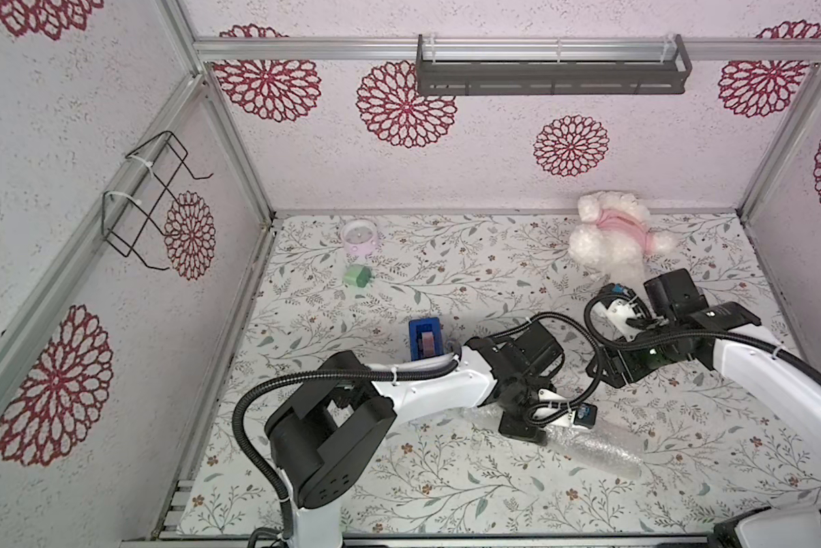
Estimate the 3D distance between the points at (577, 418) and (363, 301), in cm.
53.3
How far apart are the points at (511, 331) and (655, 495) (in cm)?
38.1
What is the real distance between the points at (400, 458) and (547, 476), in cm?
25.1
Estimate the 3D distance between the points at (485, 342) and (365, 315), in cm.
43.1
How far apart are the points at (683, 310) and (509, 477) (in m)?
0.408
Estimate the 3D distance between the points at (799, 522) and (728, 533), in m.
0.141
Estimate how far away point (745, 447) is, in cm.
87.9
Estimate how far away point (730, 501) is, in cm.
82.2
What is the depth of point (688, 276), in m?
0.686
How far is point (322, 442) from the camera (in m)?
0.482
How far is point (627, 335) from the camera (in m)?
0.766
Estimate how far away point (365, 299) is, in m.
1.081
